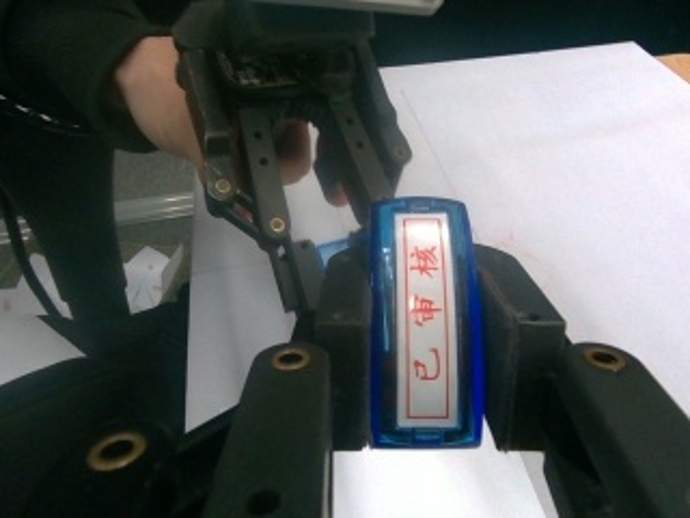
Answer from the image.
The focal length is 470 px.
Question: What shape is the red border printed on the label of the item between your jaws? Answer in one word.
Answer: Rectangle

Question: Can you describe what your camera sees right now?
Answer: My black gripper jaws are holding a blue translucent item with a white label bearing red Chinese characters, above large sheets of white paper. Just beyond it is another black gripper, with a person's hand and dark sleeve behind it. The background on the left is dark and cluttered, with a few more pieces of white paper.

Question: How far away does the surface at (102,197) sit from the point where this was shot?
Answer: 424 mm.

Question: Find the depth of the blue stamp @ (423,324).
Answer: 77 mm.

